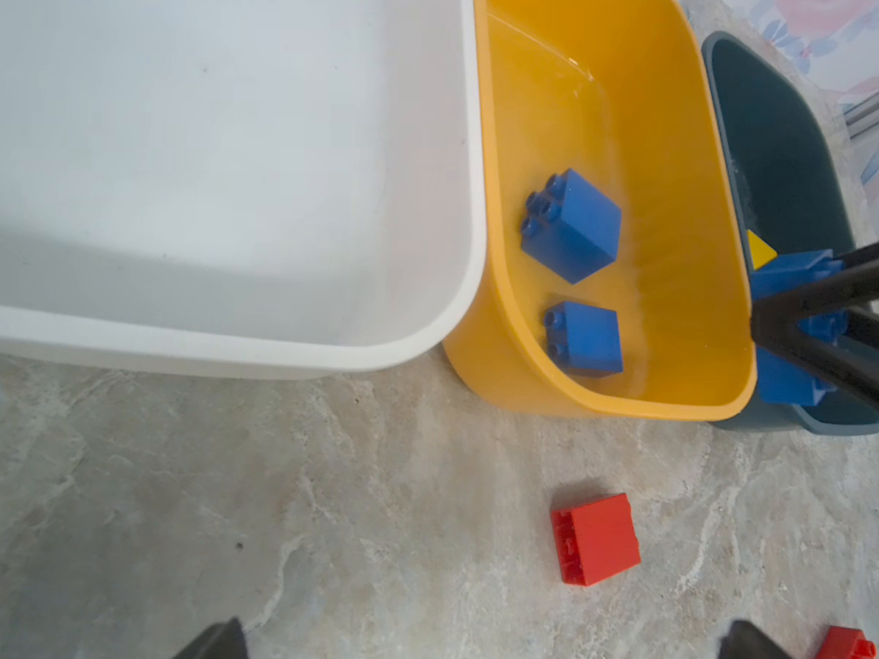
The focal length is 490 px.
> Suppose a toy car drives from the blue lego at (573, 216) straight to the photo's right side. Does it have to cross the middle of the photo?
no
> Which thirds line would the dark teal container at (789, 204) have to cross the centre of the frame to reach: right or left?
left
